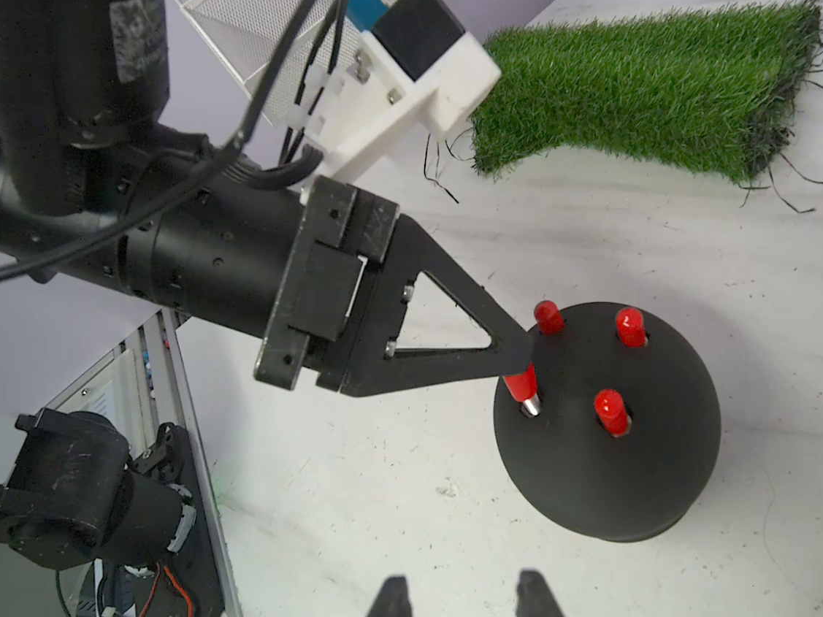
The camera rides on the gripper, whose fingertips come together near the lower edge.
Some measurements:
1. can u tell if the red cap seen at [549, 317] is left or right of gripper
Right
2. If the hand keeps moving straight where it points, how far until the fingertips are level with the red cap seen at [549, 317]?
15.6 cm
